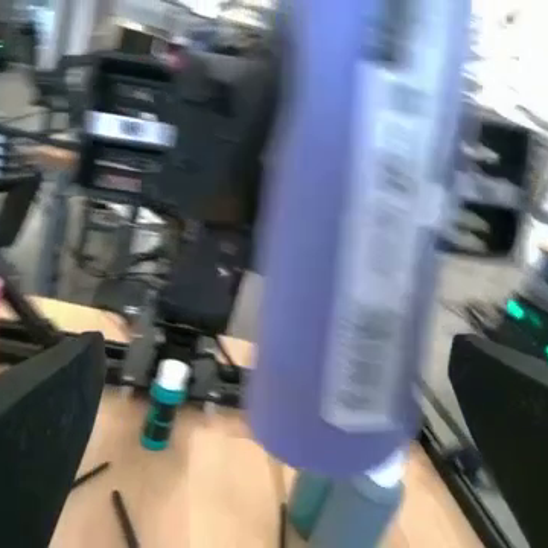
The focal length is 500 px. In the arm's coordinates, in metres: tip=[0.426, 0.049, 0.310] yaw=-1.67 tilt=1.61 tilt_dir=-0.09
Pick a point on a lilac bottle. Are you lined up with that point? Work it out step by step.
Lilac bottle: at (363, 229)
Spot straight below the gripper: below the image
Gap right in the image ≈ 0.010 m
Gap up in the image ≈ 0.007 m
Image right, in the arm's axes = (cos(yaw), sin(yaw)) = (cos(-1.67), sin(-1.67)) = (-0.099, -0.995)
Image up, in the arm's axes = (-sin(yaw), cos(yaw)) = (0.995, -0.099)
Move = gap right · image right + gap up · image up = 0.010 · (-0.099, -0.995) + 0.007 · (0.995, -0.099) = (0.006, -0.011) m
New position = tip + move = (0.426, 0.049) + (0.006, -0.011) = (0.432, 0.038) m
Length of the move = √(0.006² + (-0.011)²) = 0.013 m
Lined up (within 0.02 m)? 0.013 < 0.02, so yes
